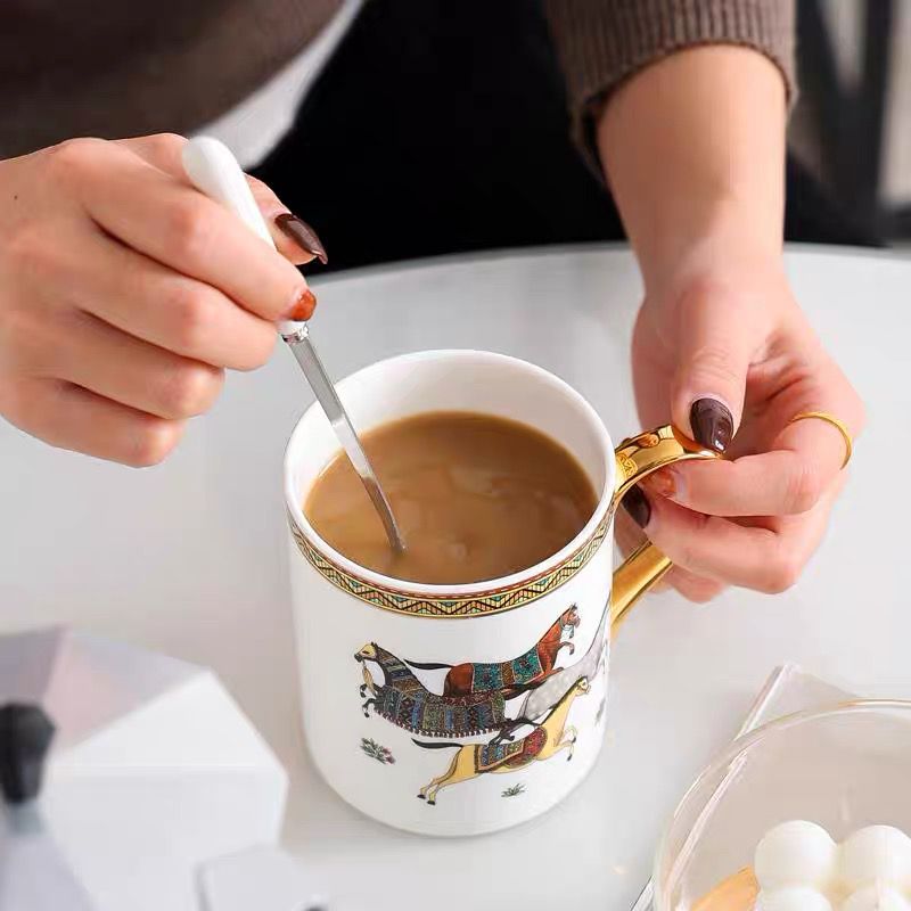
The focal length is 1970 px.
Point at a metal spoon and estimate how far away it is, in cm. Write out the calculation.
Location: (240, 202)
Edges: (199, 137), (401, 550)
Size in pixels = √((401 − 199)² + (550 − 137)²) = 460 px
True size ≈ 11.4 cm
Distance = focal length × true size / size in pixels = 1970 × 11.4 / 460 = 48.8 cm
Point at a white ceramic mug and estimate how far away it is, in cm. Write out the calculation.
Location: (462, 641)
Edges: (428, 832), (507, 358)
Size in pixels = √((507 − 428)² + (832 − 358)²) = 481 px
True size ≈ 12.9 cm
Distance = focal length × true size / size in pixels = 1970 × 12.9 / 481 = 52.8 cm
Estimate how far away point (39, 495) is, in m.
0.665
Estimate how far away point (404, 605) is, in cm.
49.4
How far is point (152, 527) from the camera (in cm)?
65.6
